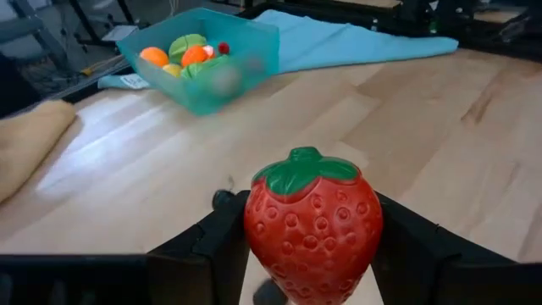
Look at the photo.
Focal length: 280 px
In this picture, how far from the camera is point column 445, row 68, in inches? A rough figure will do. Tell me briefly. 16 inches, roughly.
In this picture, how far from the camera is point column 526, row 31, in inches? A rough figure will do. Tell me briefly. 15 inches, roughly.
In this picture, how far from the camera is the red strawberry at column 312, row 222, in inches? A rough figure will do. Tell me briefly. 3 inches, roughly.
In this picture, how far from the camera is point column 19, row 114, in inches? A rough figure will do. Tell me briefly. 17 inches, roughly.
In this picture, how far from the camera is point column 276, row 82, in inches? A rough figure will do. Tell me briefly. 17 inches, roughly.
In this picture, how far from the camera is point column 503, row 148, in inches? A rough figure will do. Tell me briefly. 11 inches, roughly.
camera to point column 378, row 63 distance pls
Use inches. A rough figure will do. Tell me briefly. Approximately 17 inches.
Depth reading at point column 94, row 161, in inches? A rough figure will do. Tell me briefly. Around 14 inches.
